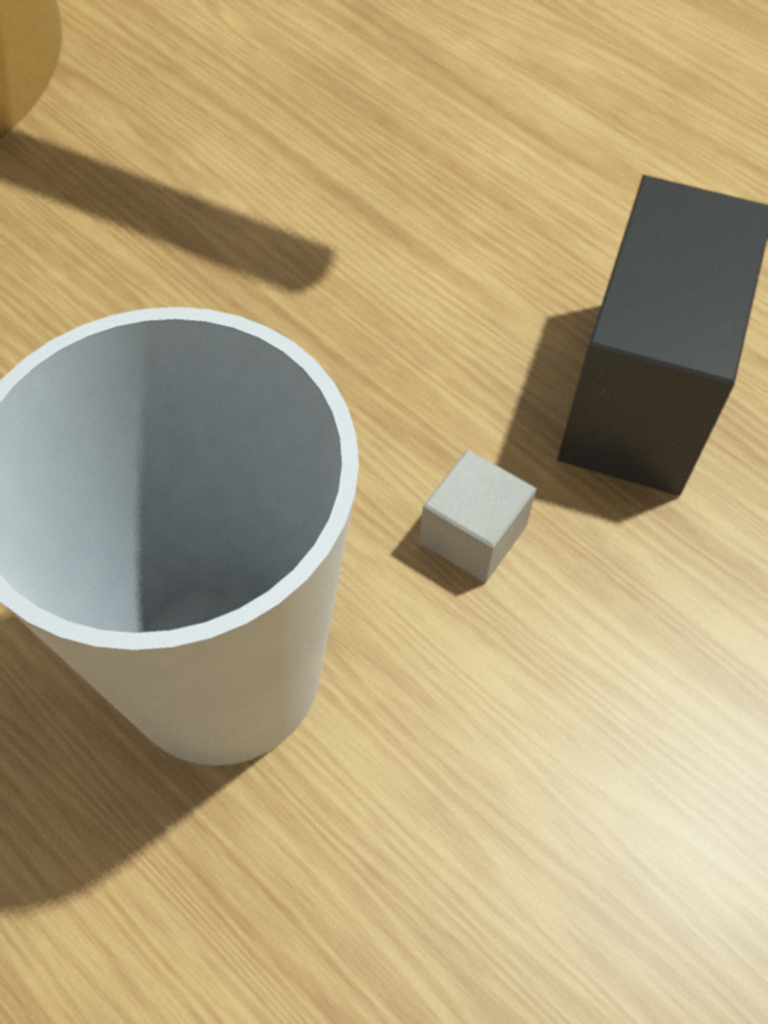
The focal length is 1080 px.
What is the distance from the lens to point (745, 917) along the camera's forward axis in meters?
0.261

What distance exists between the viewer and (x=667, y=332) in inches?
10.97

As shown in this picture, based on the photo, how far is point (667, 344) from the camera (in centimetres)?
27.7

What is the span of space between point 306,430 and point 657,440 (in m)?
0.118

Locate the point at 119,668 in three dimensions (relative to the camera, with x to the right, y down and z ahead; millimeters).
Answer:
(-48, 28, 196)

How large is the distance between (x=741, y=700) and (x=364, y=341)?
15.8cm

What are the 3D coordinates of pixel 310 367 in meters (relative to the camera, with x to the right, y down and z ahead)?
(-0.014, -0.028, 0.213)

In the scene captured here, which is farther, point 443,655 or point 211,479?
point 443,655

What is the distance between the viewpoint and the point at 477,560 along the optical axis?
29.7cm

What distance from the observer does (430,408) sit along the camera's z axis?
0.335 meters

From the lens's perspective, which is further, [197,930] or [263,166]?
[263,166]

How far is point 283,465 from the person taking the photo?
0.245 metres

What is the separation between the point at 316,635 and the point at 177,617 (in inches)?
3.05

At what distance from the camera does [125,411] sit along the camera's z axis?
0.236 meters

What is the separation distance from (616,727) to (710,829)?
0.110 ft

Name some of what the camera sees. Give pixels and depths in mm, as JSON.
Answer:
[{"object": "cup", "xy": [179, 521], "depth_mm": 273}]

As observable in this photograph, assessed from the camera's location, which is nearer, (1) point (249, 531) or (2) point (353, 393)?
(1) point (249, 531)

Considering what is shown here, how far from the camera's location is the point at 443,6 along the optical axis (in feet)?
1.420
